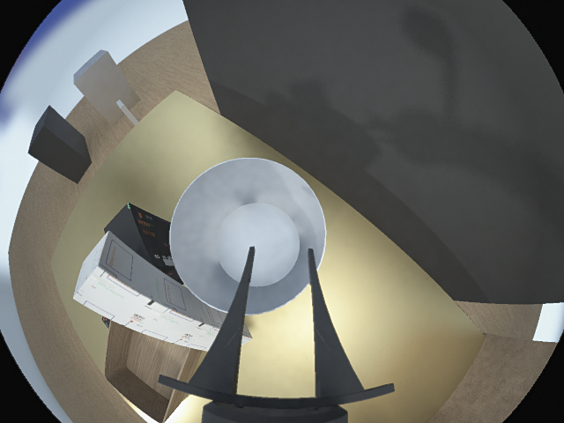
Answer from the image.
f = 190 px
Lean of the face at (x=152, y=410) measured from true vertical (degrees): 0°
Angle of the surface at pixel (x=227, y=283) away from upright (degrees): 10°
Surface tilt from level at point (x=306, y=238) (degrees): 81°
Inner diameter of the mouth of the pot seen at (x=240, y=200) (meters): 0.150 meters
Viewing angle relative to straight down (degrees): 16°
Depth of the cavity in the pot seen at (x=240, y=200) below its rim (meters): 0.103 meters
